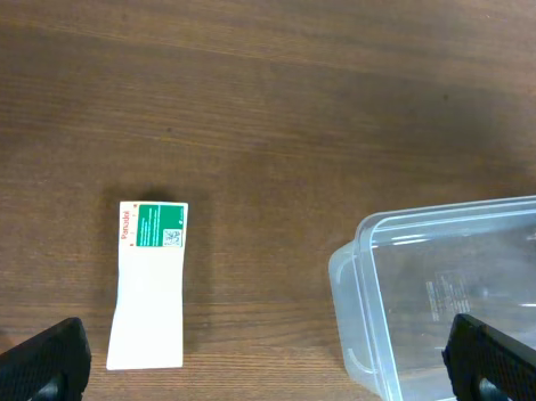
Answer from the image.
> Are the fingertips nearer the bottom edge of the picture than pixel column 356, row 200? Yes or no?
yes
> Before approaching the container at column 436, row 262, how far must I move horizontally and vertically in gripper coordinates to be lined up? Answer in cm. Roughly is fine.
right 15 cm, down 13 cm
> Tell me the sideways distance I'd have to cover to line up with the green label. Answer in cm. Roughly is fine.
left 8 cm
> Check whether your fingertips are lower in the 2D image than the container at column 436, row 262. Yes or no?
yes
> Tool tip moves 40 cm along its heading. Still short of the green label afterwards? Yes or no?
no
